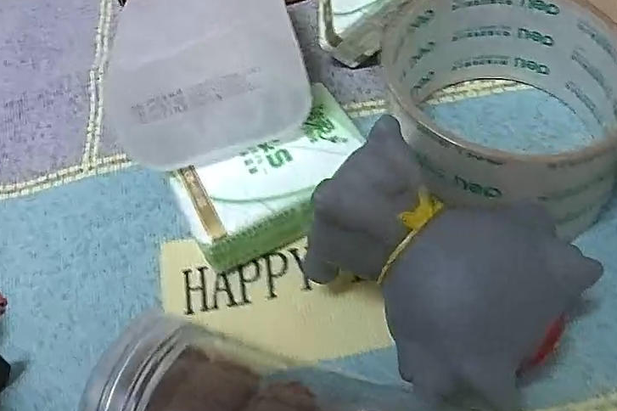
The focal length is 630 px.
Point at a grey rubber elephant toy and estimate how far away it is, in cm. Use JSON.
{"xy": [477, 288], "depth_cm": 14.4}
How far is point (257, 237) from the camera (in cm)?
19.8
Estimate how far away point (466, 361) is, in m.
0.147
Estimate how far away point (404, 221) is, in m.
0.163
